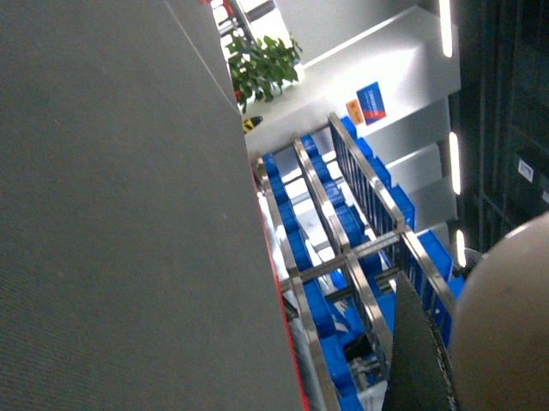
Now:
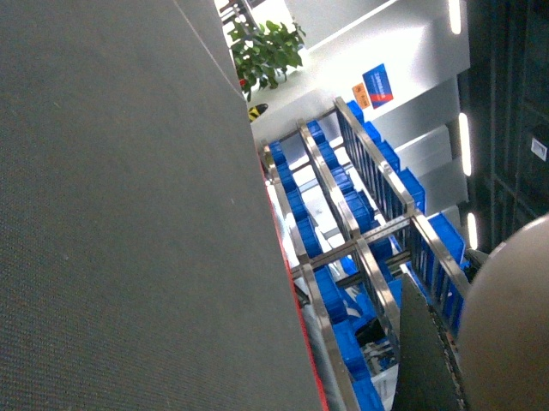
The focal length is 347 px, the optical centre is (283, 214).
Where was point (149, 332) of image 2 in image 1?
[138, 349]
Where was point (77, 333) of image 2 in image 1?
[67, 351]
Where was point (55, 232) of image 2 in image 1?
[50, 249]
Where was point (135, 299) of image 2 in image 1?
[125, 315]
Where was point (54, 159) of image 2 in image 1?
[52, 176]
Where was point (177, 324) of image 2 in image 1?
[166, 341]
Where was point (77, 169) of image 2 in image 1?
[74, 185]
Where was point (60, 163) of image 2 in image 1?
[58, 180]
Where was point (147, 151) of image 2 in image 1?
[142, 167]
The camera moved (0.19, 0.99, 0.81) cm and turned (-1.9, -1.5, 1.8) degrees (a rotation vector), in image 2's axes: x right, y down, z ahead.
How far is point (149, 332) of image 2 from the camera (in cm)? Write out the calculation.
In image 1: (138, 349)
Lens distortion: small
With the camera's turn undone = (138, 349) rotated by (1.9, 1.5, -1.8) degrees = (154, 339)
Disparity in y = 339 − 332 = 7 px, too small to triangulate
Depth ≈ 34.4 cm
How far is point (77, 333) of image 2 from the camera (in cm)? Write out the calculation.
In image 1: (67, 351)
Lens distortion: small
With the camera's turn undone = (67, 351) rotated by (1.9, 1.5, -1.8) degrees = (86, 342)
Disparity in x = 86 − 77 = 9 px, too small to triangulate
Depth ≈ 25.4 cm
